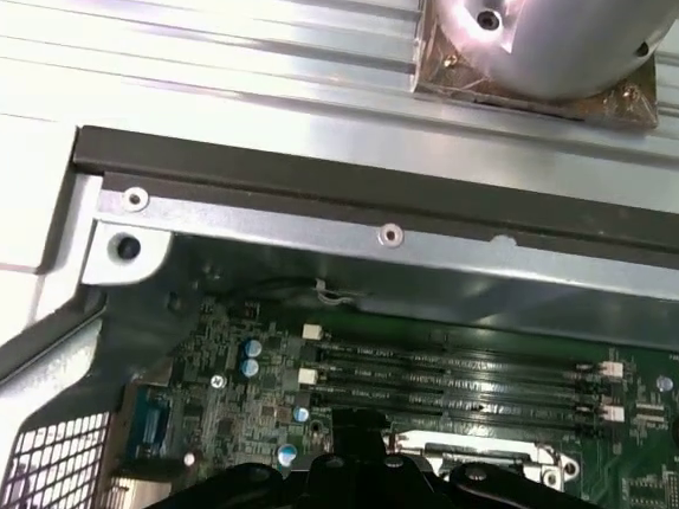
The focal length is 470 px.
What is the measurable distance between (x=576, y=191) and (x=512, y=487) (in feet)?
0.744

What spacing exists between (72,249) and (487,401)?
206 mm

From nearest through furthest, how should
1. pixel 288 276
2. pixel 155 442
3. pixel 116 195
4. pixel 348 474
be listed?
pixel 116 195, pixel 348 474, pixel 288 276, pixel 155 442

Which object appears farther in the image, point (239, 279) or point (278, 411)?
point (278, 411)

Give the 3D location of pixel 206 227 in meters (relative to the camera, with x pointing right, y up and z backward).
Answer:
(-0.026, 0.005, -0.089)

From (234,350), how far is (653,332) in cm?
18.9

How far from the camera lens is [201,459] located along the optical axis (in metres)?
0.215

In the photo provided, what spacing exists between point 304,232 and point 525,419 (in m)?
0.194

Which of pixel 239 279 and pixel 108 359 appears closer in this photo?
pixel 108 359

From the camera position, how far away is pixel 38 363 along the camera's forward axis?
0.307 ft

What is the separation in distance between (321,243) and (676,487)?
0.253 meters

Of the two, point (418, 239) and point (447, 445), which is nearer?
point (418, 239)

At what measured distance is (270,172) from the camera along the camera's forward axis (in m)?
0.091

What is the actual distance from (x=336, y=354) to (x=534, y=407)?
0.336ft

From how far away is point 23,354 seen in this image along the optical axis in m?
0.090

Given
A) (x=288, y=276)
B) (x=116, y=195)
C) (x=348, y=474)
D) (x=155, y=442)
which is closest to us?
(x=116, y=195)

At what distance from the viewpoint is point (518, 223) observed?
9.5 cm

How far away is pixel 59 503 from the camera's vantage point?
0.488ft

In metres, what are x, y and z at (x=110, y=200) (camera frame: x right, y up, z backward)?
(-0.044, 0.010, -0.088)

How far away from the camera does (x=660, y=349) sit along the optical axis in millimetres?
249

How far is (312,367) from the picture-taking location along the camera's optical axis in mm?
224

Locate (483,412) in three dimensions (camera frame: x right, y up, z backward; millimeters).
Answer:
(71, -78, -233)

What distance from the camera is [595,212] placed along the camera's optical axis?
97mm
